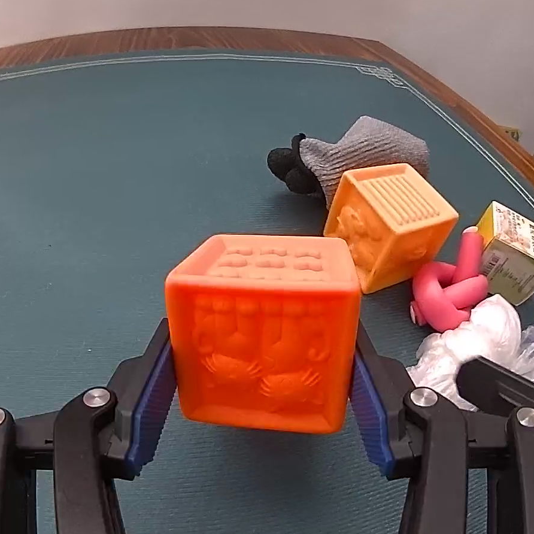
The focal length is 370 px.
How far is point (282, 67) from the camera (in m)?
0.475
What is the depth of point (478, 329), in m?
0.152
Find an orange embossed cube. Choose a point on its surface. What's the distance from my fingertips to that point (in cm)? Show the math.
Where the fingertips would meet: at (259, 326), depth ≈ 13.1 cm
Orange embossed cube: at (263, 312), depth ≈ 9.5 cm
Ahead = object depth - fingertip depth = 9.5 - 13.1 = -3.6 cm
Right of the fingertips ≈ 0.1 cm
Down from the fingertips ≈ -1.3 cm
Straight-line distance = √(ahead² + right² + down²) = √((-3.6)² + 0.1² + (-1.3)²) = 3.8 cm
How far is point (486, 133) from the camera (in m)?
0.444
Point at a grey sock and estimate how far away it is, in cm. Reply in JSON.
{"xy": [373, 142], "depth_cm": 22.9}
